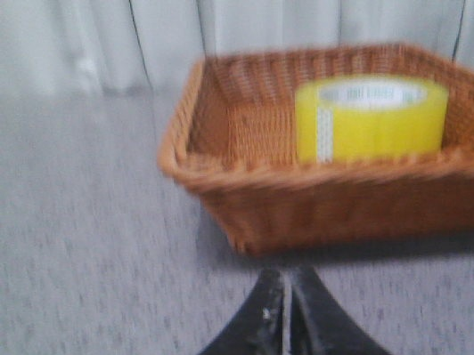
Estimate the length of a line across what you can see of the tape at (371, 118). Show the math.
True span ≈ 10.1 cm
Edges: (296, 120), (445, 115)
Span in the image = sqrt((445 - 296)^2 + (120 - 115)^2) = 149 px
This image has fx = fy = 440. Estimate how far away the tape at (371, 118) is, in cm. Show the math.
Depth = focal length * true span / span in the image = 440 * 10.1 / 149 = 29.8 cm
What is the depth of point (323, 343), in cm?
7.5
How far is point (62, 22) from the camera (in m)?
0.556
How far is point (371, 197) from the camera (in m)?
0.218
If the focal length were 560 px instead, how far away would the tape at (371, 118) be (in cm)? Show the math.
Depth = focal length * true span / span in the image = 560 * 10.1 / 149 = 38.0 cm
